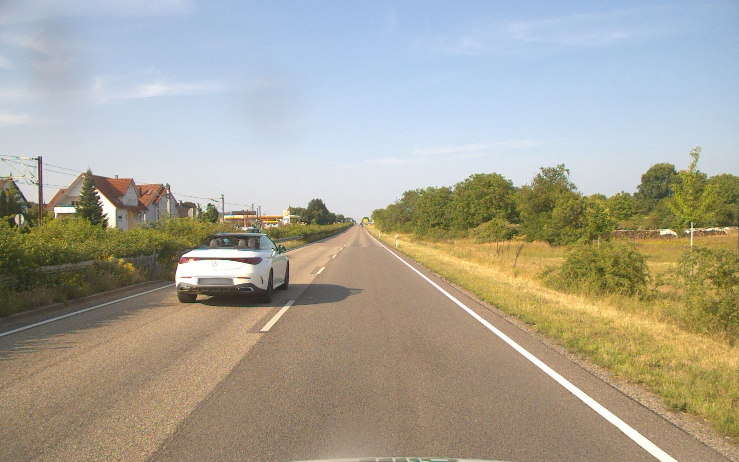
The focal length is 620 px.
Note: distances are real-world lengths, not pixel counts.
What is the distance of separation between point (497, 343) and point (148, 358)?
445 centimetres

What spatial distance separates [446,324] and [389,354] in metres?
2.68

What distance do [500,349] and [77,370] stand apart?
4973 mm

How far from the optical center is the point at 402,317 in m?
10.8

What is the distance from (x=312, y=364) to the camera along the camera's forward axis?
697 cm

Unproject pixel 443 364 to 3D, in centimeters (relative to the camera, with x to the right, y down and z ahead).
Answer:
(78, 149, 710)

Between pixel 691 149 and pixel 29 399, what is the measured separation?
2942 centimetres

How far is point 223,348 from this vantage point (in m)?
7.86

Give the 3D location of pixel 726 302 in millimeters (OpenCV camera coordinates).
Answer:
(6713, 1368, 11906)

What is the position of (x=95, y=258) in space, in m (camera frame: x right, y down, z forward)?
(-6.35, 0.68, 14.09)

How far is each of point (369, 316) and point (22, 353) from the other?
5.29 metres

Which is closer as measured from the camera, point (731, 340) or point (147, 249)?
point (731, 340)

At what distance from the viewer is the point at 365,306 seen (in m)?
12.2

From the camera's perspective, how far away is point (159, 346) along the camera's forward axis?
315 inches

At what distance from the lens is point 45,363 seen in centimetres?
690

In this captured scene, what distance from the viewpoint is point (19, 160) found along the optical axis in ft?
150

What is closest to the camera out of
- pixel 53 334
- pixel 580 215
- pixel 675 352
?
pixel 675 352

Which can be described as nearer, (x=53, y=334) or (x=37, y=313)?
(x=53, y=334)

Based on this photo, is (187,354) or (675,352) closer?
(187,354)

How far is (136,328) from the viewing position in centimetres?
927

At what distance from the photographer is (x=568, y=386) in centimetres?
612

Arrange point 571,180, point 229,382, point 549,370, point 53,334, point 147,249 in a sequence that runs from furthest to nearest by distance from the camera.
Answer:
point 571,180 > point 147,249 > point 53,334 > point 549,370 > point 229,382

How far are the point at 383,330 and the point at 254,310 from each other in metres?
3.12
